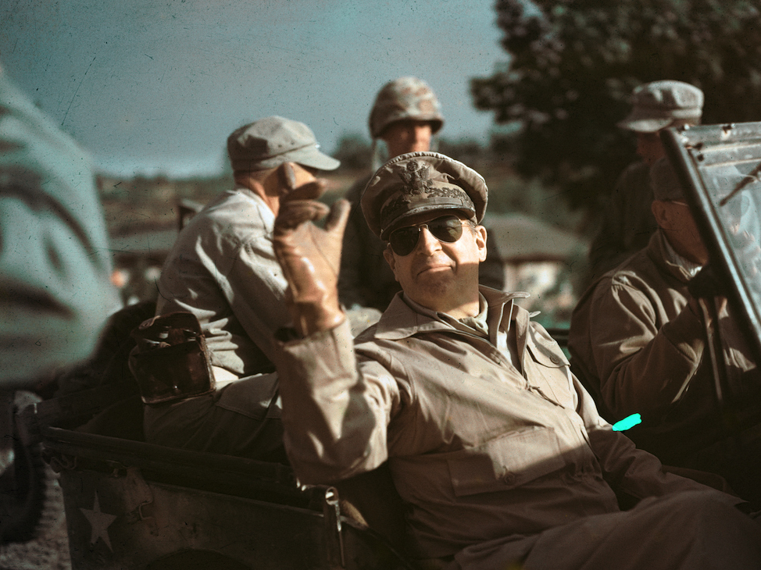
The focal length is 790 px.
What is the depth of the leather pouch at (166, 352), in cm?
260.4
